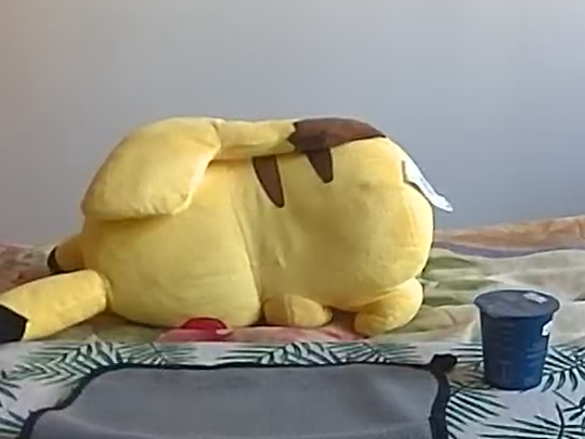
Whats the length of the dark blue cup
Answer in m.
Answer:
0.075
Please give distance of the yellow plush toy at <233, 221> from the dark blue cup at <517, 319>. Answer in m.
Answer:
0.326
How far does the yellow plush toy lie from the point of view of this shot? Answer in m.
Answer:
0.784
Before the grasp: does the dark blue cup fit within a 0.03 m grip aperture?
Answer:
no
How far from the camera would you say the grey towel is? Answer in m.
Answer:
0.528
